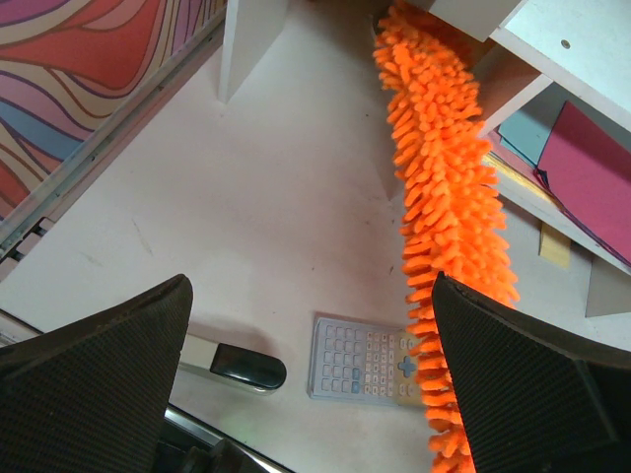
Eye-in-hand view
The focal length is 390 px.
[request] closer one? the stapler at (x=232, y=365) / the calculator at (x=365, y=360)
A. the stapler
B. the calculator
[reply] A
[request] closer one? the surface at (x=508, y=378) / the surface at (x=359, y=236)
A. the surface at (x=359, y=236)
B. the surface at (x=508, y=378)
[reply] B
[request] closer one? the surface at (x=134, y=56) / the surface at (x=213, y=458)
A. the surface at (x=213, y=458)
B. the surface at (x=134, y=56)
[reply] A
[request] closer one? the surface at (x=186, y=209) / the surface at (x=138, y=94)
A. the surface at (x=138, y=94)
B. the surface at (x=186, y=209)
[reply] B
[request] what is distance between the calculator at (x=365, y=360) and the stapler at (x=232, y=365)
A. 14.3 cm
B. 24.2 cm
C. 8.4 cm
[reply] A
[request] Tell me how far into the scene the surface at (x=363, y=161) sits, measured from the camera.
A. 50.0 cm
B. 77.6 cm
[reply] A
